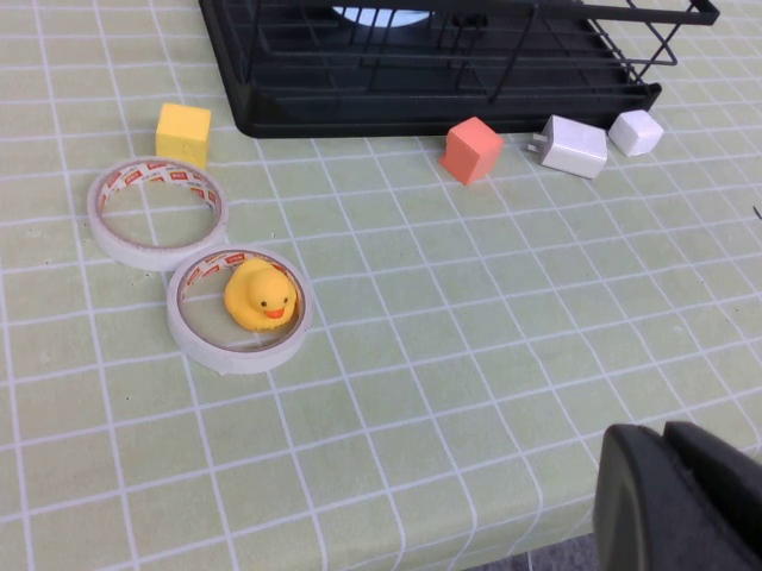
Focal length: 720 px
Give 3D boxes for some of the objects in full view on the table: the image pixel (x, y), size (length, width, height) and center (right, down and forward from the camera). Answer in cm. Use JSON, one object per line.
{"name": "yellow rubber duck", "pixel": [257, 295], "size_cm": [5.0, 3.5, 3.9], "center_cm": [-8.1, 0.9, 46.8]}
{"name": "white tape roll", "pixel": [211, 259], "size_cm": [9.2, 9.1, 1.8], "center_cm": [-9.3, 1.6, 47.2]}
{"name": "white tape roll", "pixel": [118, 176], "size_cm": [9.3, 9.1, 1.7], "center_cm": [-15.5, -5.0, 50.5]}
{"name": "yellow cube", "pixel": [182, 131], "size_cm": [3.7, 3.5, 3.8], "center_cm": [-14.7, -10.5, 53.9]}

